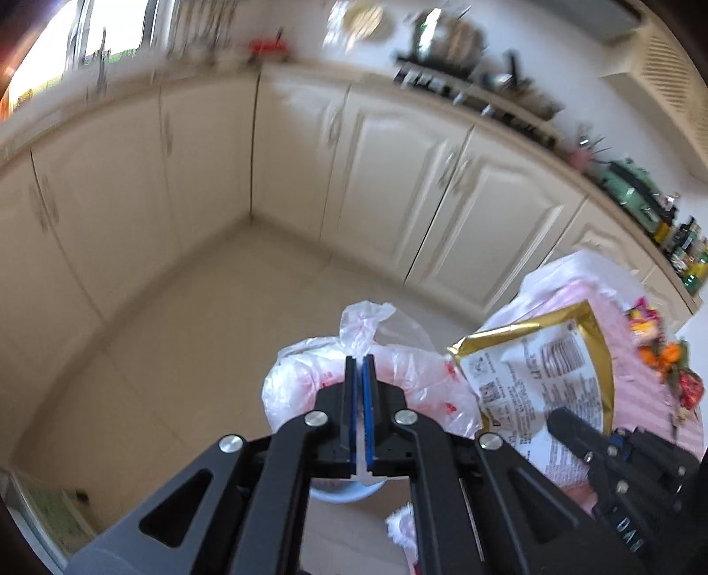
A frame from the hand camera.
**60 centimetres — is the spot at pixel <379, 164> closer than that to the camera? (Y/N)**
N

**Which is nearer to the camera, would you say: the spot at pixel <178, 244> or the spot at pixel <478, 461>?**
The spot at pixel <478, 461>, it seems.

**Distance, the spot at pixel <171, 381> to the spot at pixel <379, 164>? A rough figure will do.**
About 98 centimetres apart.

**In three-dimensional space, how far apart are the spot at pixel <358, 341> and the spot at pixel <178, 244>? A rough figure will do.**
About 106 centimetres, straight-line.

